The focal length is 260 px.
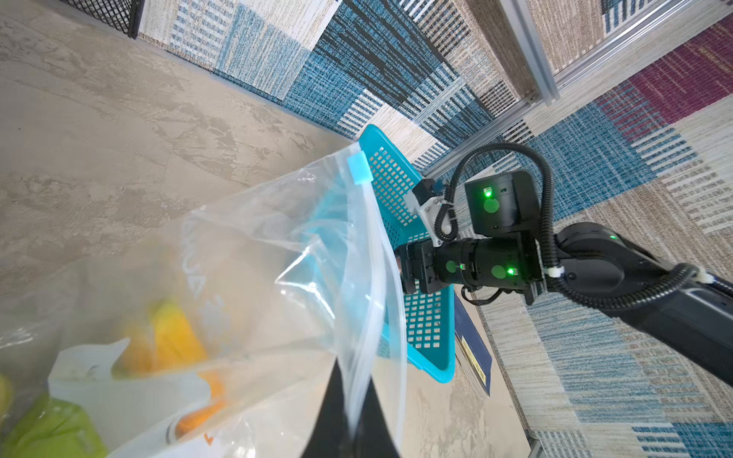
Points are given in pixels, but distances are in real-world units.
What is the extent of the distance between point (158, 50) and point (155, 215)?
0.869ft

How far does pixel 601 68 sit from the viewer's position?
0.61 m

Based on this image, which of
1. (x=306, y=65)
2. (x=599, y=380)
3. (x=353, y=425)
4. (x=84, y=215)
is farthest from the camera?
(x=599, y=380)

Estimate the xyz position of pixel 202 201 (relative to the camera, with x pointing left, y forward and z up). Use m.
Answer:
(0.187, 0.320, 0.022)

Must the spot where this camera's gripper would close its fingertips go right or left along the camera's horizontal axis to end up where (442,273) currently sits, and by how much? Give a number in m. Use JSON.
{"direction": "right", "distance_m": 0.123}

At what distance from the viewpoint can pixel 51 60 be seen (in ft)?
0.90

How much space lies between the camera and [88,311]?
215mm

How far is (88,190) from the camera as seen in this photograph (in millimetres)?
249

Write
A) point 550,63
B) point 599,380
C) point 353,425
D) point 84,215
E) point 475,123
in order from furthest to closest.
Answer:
1. point 475,123
2. point 550,63
3. point 599,380
4. point 84,215
5. point 353,425

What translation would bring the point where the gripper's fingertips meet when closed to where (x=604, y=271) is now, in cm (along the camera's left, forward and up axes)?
(-22.9, 13.8, 0.8)

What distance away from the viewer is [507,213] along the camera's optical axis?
0.915 feet

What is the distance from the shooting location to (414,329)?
0.40m

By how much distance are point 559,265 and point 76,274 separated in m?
0.44

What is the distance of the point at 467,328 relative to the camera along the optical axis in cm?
59.8

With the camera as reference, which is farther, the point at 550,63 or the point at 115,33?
the point at 550,63

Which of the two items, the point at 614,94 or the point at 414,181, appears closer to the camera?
the point at 414,181

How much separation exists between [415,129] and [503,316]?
1.771 feet

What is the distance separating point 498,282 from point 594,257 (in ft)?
0.29

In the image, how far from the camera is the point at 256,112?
45.2 centimetres

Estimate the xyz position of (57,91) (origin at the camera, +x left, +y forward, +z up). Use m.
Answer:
(0.309, 0.267, 0.127)

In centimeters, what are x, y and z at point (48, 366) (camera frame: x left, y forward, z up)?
(22.7, 19.1, -10.3)

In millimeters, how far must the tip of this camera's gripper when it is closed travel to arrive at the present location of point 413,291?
289

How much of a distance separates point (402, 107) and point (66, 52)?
1.877ft

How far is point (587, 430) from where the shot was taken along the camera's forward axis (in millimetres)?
561

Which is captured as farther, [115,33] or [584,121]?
[584,121]

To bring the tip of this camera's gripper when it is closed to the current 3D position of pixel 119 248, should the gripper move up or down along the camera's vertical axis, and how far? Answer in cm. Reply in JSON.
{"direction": "up", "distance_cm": 2.6}

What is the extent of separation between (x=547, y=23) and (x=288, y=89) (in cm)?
54.6
